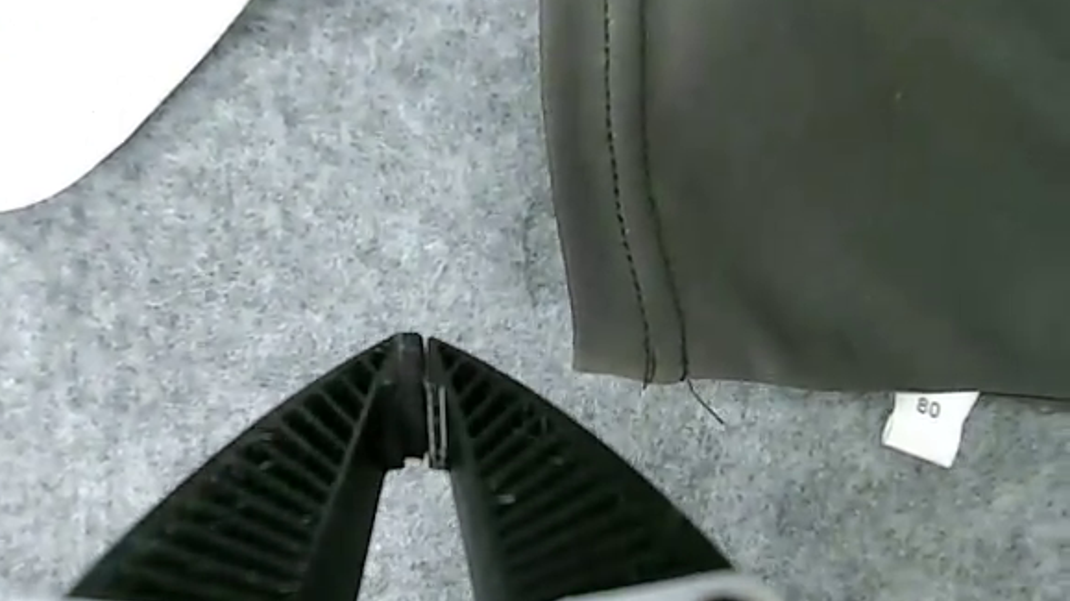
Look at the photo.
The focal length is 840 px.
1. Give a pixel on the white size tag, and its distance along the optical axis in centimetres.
<923, 426>, 16.9 cm
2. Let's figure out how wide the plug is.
I can't answer that: there isn't a plug in the photo.
